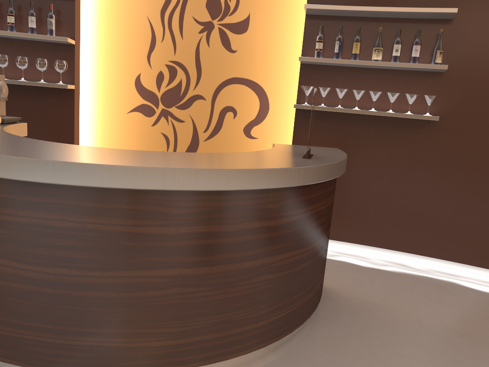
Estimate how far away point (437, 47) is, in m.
3.574
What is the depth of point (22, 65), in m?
3.913
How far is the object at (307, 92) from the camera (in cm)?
397.6
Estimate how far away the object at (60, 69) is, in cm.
403.3
